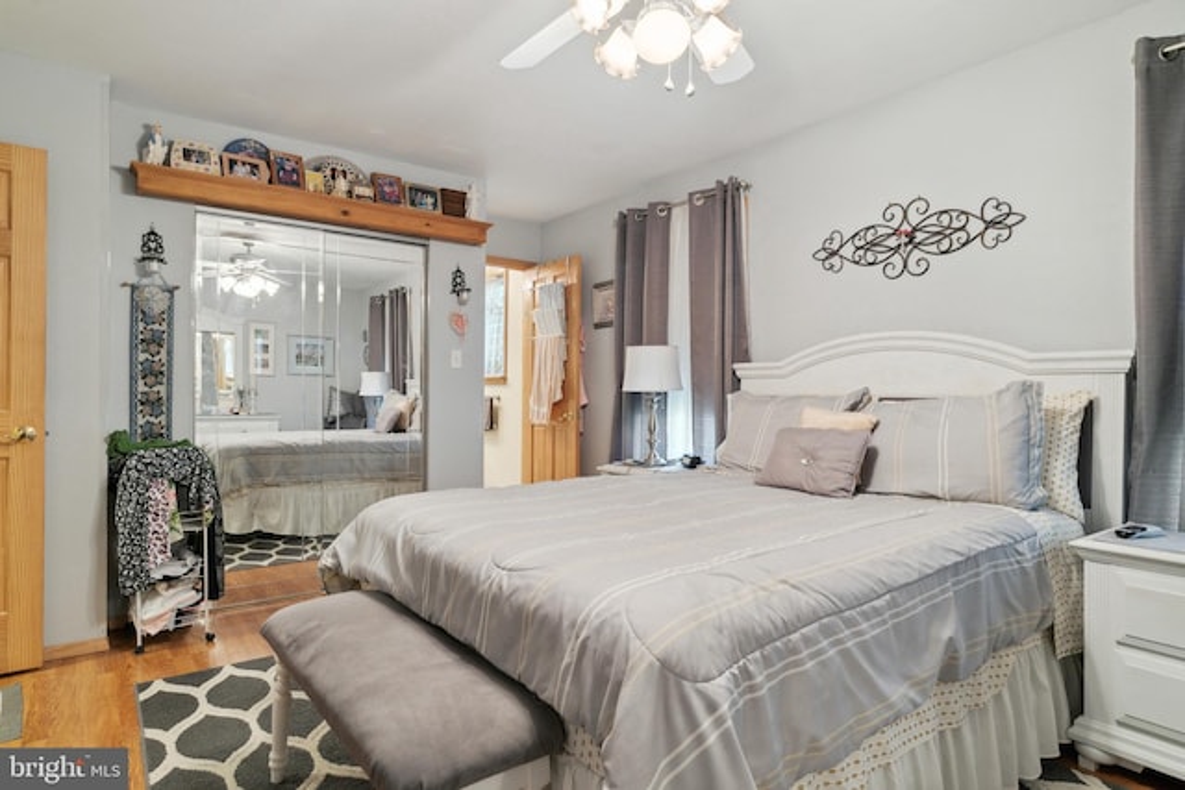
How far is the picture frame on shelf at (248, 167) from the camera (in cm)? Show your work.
Edge pixels: (220, 163), (270, 171)
True span ≈ 26.7 cm
Apparent span = sqrt((270 - 220)^2 + (171 - 163)^2) = 51 px
Focal length ≈ 640 px
Distance = focal length * true span / apparent span = 640 * 26.7 / 51 = 335.1 cm
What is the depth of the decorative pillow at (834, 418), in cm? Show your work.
Edge pixels: (800, 417), (877, 422)
True span ≈ 31.7 cm
Apparent span = sqrt((877 - 800)^2 + (422 - 417)^2) = 77 px
Distance = focal length * true span / apparent span = 640 * 31.7 / 77 = 263.5 cm
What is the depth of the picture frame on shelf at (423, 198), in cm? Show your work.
Edge pixels: (406, 198), (439, 198)
True span ≈ 20.5 cm
Apparent span = 439 - 406 = 33 px
Distance = focal length * true span / apparent span = 640 * 20.5 / 33 = 397.6 cm
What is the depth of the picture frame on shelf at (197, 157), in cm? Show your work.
Edge pixels: (168, 152), (219, 161)
True span ≈ 26.3 cm
Apparent span = sqrt((219 - 168)^2 + (161 - 152)^2) = 52 px
Distance = focal length * true span / apparent span = 640 * 26.3 / 52 = 323.7 cm
